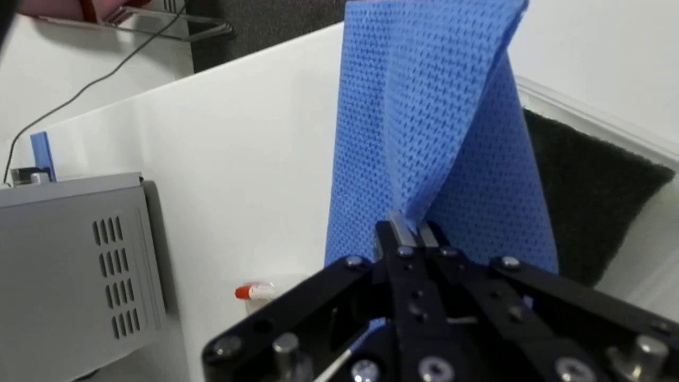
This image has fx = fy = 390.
1. Compare the spot at pixel x=181, y=350 with the spot at pixel x=498, y=129: which one is closer to the camera?
spot at pixel x=498, y=129
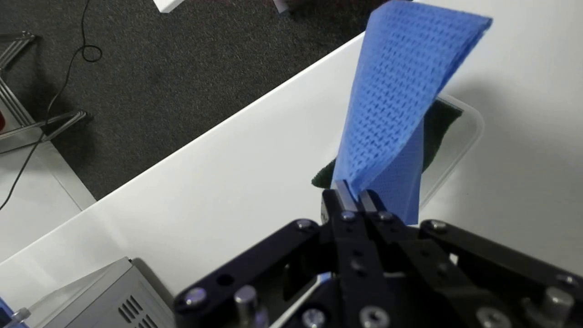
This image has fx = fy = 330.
2. Compare the spot at pixel x=564, y=311 with the spot at pixel x=75, y=116: which one is closer to the camera?
spot at pixel x=564, y=311
